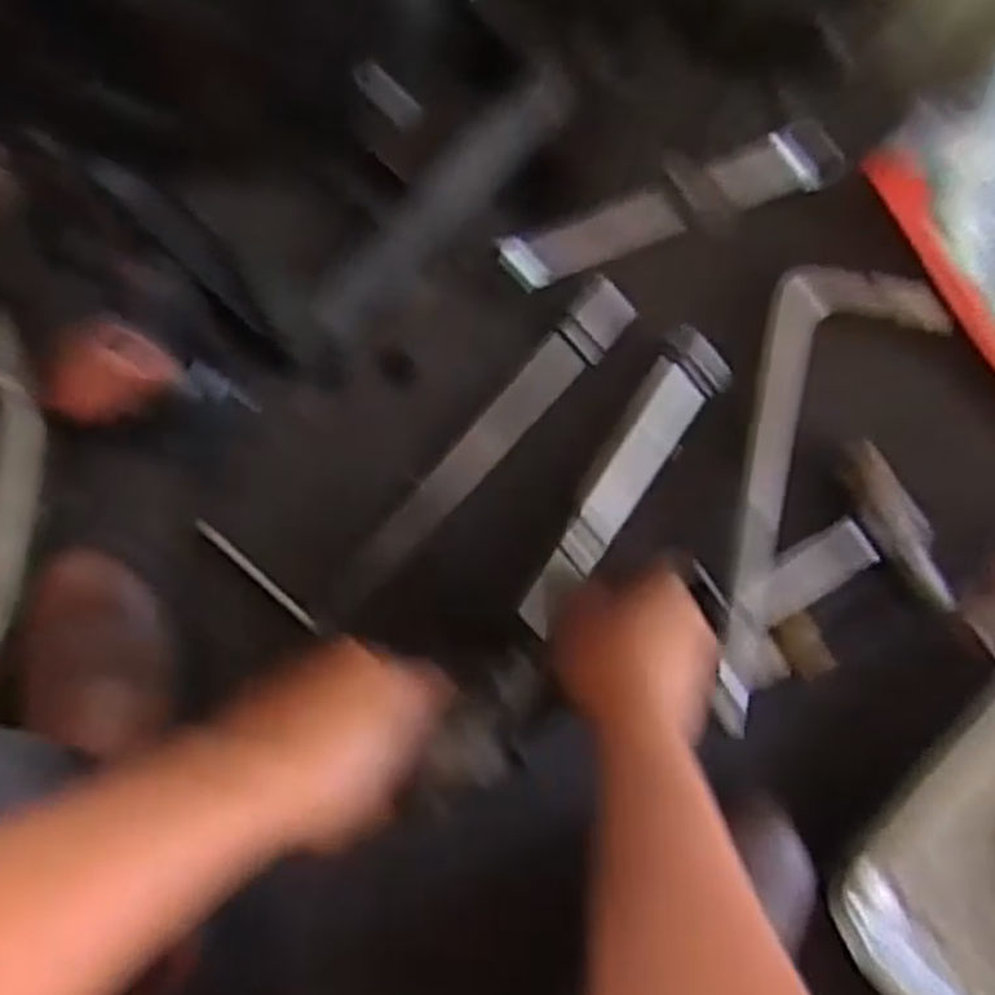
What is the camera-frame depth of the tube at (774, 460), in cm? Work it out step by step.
Edges: (934, 296), (716, 712)
Actual size across the line of sight ≈ 30.6 cm
Size in the image = √((934 - 716)² + (712 - 296)²) = 470 px
Focal length ≈ 950 px
Depth = focal length · actual size / size in the image = 950 · 30.6 / 470 = 61.9 cm
